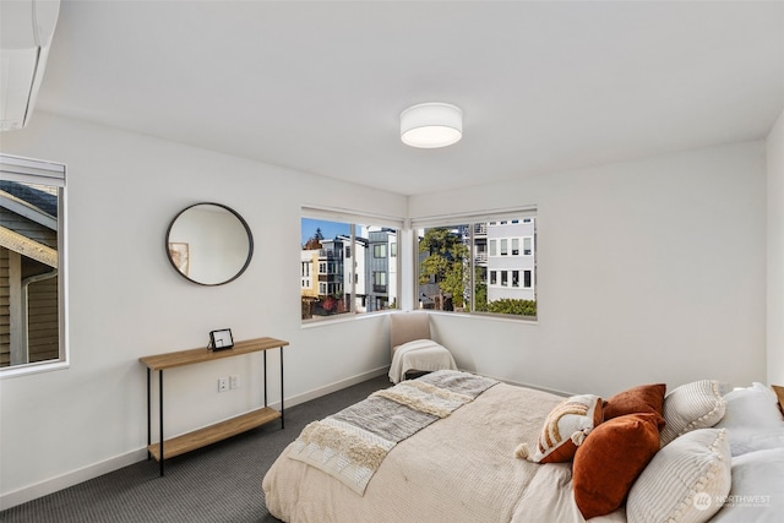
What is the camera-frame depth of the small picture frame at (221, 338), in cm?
302.1
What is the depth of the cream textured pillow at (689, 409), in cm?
163.3
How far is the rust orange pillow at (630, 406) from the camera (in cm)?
178.2
